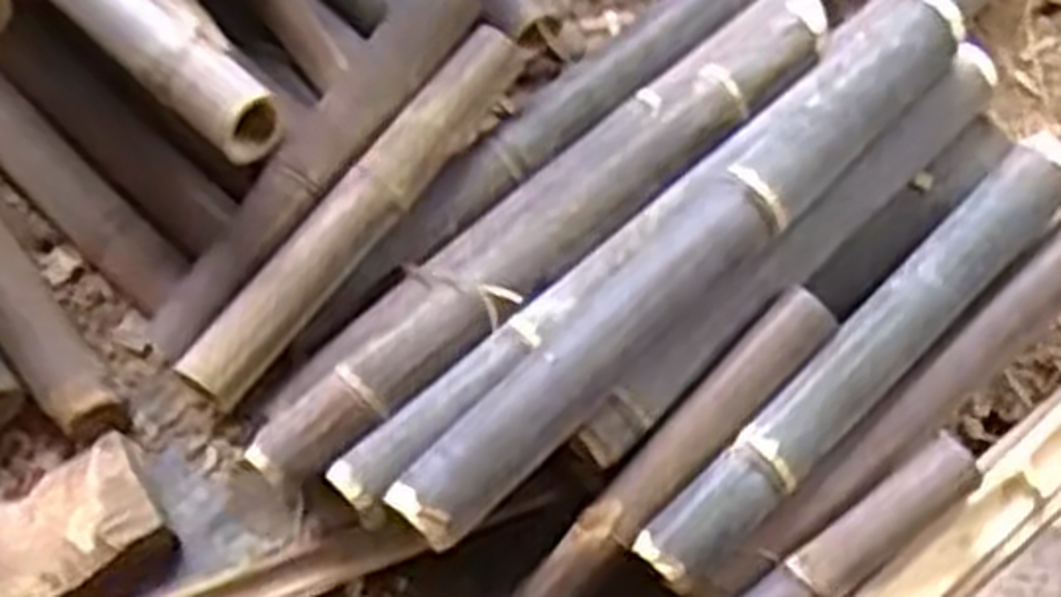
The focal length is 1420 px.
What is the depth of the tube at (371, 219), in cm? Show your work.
Edges: (513, 39), (199, 393)
Real size ≈ 38.4 cm
Size in pixels = √((513 - 199)² + (393 - 39)²) = 473 px
Distance from the camera = focal length × real size / size in pixels = 1420 × 38.4 / 473 = 115.3 cm
